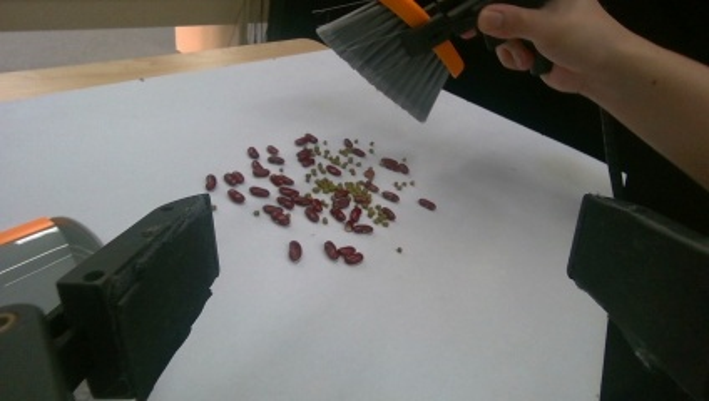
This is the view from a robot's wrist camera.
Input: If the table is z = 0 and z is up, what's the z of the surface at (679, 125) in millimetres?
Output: approximately 122 mm
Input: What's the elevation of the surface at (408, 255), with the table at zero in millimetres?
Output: approximately 0 mm
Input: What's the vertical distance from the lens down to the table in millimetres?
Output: approximately 192 mm
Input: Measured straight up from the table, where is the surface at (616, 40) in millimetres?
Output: approximately 164 mm
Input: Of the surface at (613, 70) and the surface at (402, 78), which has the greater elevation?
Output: the surface at (613, 70)
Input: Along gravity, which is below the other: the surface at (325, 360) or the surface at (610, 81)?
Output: the surface at (325, 360)
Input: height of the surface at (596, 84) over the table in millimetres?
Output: approximately 129 mm
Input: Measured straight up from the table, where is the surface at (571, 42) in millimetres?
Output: approximately 154 mm
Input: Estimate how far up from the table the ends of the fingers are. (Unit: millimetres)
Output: approximately 126 mm
